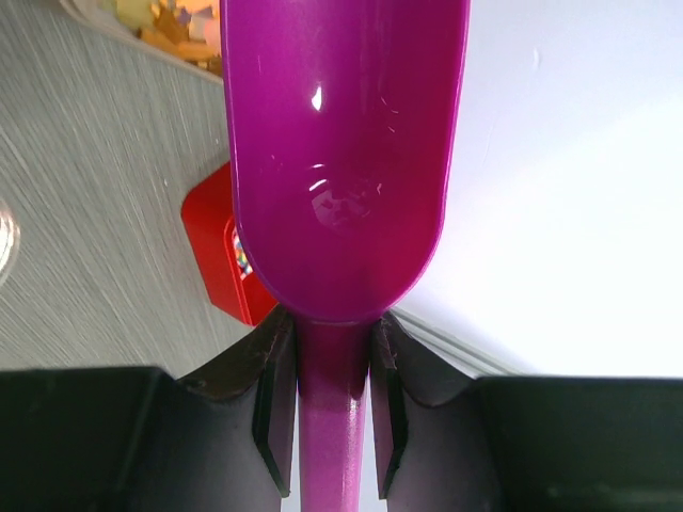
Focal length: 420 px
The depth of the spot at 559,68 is forty-three centimetres.
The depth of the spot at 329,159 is twelve centimetres.
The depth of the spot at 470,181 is fifty-seven centimetres.
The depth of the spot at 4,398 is three centimetres.
